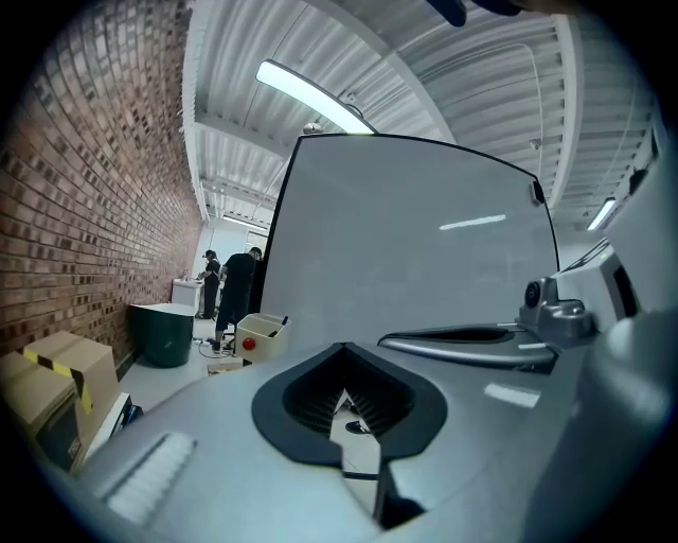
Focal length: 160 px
Point to any box, then give the depth in centimeters.

(260, 330), 40 centimeters

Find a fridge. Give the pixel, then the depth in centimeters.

I don't see any fridge in this image.

